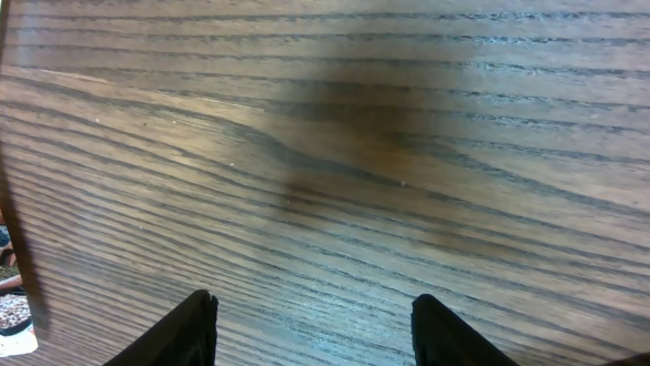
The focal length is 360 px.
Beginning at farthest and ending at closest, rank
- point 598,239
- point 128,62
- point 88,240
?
point 88,240 → point 128,62 → point 598,239

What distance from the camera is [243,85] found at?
0.12m

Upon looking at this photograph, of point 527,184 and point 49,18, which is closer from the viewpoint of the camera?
point 527,184

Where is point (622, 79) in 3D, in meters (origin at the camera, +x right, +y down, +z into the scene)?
(0.078, -0.027, 0.094)

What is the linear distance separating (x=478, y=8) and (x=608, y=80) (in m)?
0.04

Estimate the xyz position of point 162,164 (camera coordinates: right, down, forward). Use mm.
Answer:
(-60, -7, 132)

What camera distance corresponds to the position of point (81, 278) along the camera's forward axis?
15.4 centimetres

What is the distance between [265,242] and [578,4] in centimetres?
11.6

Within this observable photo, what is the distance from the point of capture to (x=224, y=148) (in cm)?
12.4

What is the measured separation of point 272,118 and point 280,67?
0.02 metres

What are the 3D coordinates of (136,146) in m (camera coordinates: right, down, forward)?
(-0.070, -0.013, 0.133)

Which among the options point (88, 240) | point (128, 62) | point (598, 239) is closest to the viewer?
point (598, 239)

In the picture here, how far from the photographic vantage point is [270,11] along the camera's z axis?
0.11 meters

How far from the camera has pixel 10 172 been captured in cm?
15.0

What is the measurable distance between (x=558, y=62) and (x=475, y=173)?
3.7 cm

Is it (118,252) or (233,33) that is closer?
(233,33)

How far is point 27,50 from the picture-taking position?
135mm

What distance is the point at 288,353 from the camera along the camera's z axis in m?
0.14

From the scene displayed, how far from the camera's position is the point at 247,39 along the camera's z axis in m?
0.12

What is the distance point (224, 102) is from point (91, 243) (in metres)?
0.09

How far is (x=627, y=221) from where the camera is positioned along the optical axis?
0.330ft

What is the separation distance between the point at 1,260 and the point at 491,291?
0.619 feet
